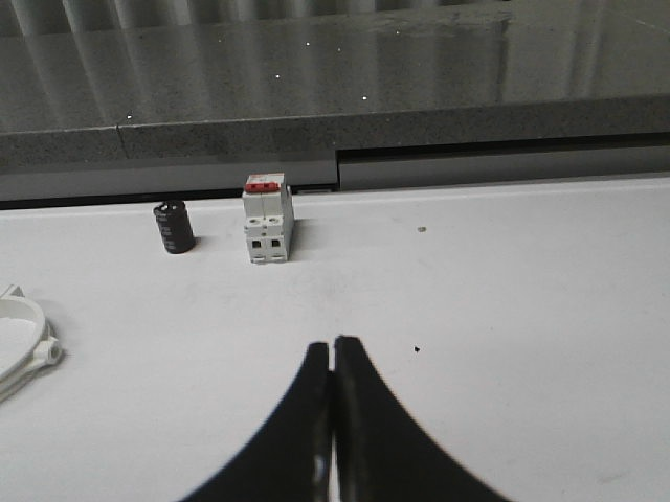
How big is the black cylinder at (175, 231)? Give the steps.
True size ≈ 5.1 cm
Edges: (167, 200), (181, 252)
Apparent size = sqrt((181 - 167)^2 + (252 - 200)^2) = 54 px
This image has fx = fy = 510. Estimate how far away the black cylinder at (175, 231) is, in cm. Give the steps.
Depth = focal length * true size / apparent size = 510 * 5.1 / 54 = 48.2 cm
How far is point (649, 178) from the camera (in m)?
0.56
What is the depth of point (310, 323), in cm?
40.6
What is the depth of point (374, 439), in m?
0.07
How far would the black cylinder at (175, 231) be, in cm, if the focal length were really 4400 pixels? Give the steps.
Depth = focal length * true size / apparent size = 4400 * 5.1 / 54 = 415.6 cm
